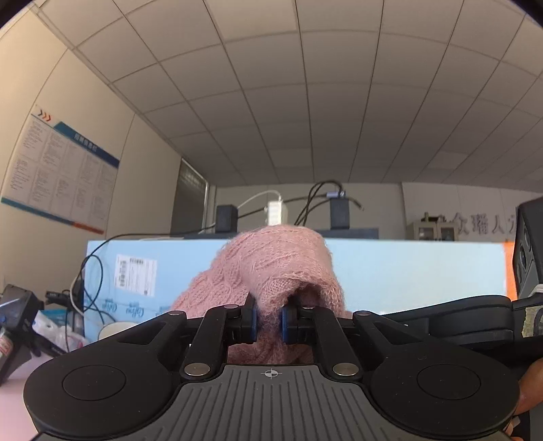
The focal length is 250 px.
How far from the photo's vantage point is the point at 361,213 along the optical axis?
157.71 inches

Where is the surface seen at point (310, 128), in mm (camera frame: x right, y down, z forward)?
(428, -1200, 2711)

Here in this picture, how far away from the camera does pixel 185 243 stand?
0.476 meters

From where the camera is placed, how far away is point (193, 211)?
3.831 m

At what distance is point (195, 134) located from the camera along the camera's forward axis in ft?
9.503

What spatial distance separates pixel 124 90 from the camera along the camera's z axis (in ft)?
6.309

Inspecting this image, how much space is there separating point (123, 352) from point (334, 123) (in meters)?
2.903

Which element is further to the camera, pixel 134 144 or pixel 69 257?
pixel 134 144

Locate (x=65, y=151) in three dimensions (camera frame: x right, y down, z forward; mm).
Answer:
(-1734, -685, 1507)

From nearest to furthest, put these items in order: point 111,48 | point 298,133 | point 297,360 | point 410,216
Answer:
point 297,360 < point 111,48 < point 298,133 < point 410,216

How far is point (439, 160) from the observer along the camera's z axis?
302.5cm

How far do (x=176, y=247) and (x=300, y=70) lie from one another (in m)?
1.991

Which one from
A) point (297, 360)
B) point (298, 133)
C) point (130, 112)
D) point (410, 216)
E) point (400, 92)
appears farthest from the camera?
point (410, 216)

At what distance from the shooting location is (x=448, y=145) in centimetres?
257.9

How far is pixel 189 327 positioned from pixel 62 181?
89.38 inches

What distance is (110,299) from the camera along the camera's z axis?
49.4 cm

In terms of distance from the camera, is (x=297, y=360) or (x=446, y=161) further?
(x=446, y=161)

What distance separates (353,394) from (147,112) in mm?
3048

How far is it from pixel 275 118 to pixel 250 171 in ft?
4.756

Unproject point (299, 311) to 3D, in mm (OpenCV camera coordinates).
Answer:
(11, 32, 101)

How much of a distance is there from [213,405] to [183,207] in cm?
372.6

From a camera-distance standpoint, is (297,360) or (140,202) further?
(140,202)

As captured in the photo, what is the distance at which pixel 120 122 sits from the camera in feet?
7.006
